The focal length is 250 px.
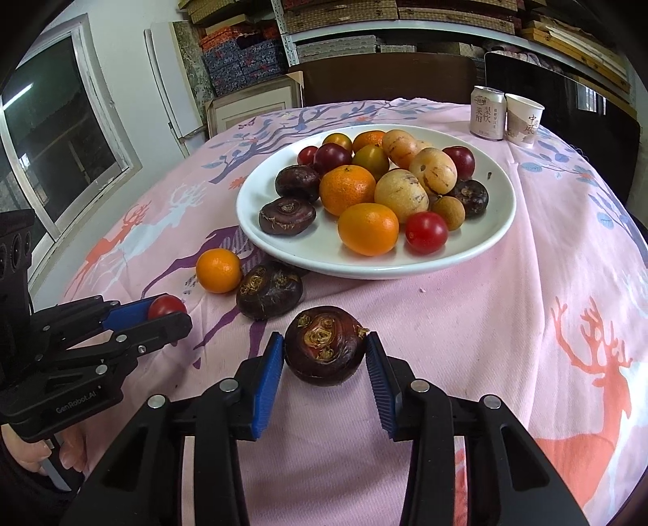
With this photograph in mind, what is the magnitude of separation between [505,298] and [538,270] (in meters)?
0.044

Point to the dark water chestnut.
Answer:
(324, 351)

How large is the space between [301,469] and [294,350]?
0.065m

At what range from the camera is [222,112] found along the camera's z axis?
3.734 ft

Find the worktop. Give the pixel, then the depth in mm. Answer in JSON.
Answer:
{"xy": [506, 324], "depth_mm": 123}

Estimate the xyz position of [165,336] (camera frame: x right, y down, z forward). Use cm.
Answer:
(-9.6, 3.7, 12.4)

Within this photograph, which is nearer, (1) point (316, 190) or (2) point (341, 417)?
(2) point (341, 417)

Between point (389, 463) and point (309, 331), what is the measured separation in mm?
78

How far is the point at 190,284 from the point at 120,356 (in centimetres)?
12.2

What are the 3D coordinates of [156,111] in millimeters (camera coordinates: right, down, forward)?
(-940, -911, 914)

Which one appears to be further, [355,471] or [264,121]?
[264,121]

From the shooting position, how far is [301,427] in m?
0.114

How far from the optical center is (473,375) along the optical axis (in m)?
0.111

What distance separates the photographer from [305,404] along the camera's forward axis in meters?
0.123

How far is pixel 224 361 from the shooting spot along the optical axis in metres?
0.149

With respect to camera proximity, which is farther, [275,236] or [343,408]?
[275,236]

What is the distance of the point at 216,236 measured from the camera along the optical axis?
0.804 feet

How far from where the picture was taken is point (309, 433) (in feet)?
0.366

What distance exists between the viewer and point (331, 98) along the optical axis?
99.2 cm
